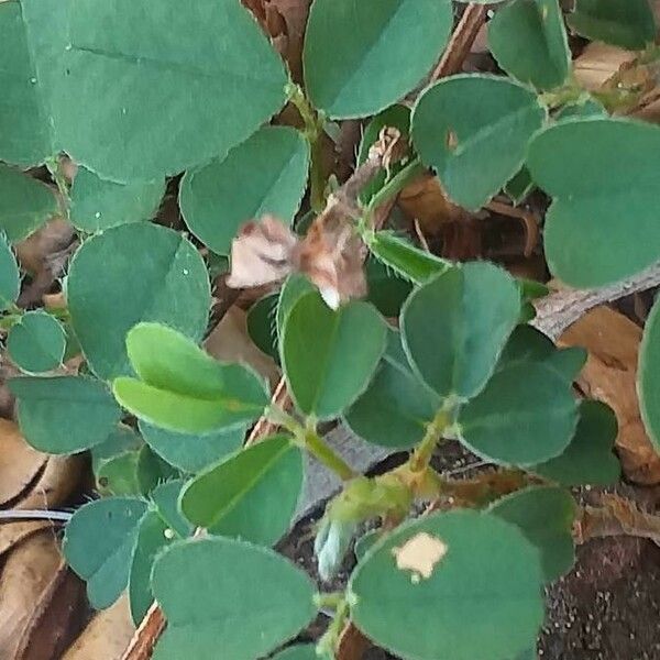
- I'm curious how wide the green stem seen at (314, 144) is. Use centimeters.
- The span of the green stem seen at (314, 144) from edge to edge is 0.1 cm.
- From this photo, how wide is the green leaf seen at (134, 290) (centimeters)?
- A grasp on the green leaf seen at (134, 290) requires a jaw opening of about 1.2 cm.
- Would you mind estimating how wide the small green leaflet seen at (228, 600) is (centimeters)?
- Width-wise, the small green leaflet seen at (228, 600) comes in at 1.1 cm.
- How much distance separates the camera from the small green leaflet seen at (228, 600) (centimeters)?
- The distance between the camera and the small green leaflet seen at (228, 600) comes out to 13.0 cm.
